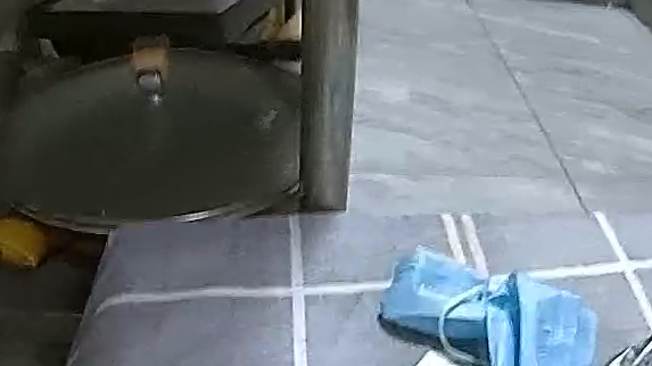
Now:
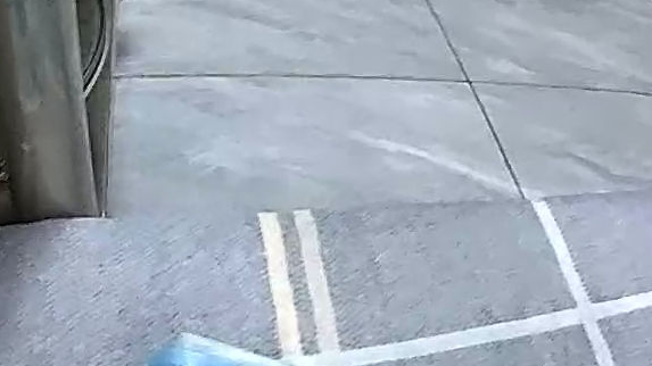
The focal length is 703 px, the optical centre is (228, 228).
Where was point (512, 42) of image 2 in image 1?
[602, 148]
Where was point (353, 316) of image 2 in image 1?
[493, 261]
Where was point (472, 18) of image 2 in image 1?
[571, 130]
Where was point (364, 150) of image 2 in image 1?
hidden
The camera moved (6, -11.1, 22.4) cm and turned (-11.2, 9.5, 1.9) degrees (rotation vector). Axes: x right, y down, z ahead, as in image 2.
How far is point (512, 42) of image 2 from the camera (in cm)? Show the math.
In image 1: (602, 148)
Lens distortion: too large to triangulate
Estimated depth ≈ 82.0 cm
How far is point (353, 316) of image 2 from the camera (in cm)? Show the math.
In image 1: (493, 261)
Lens distortion: too large to triangulate
Estimated depth ≈ 26.9 cm
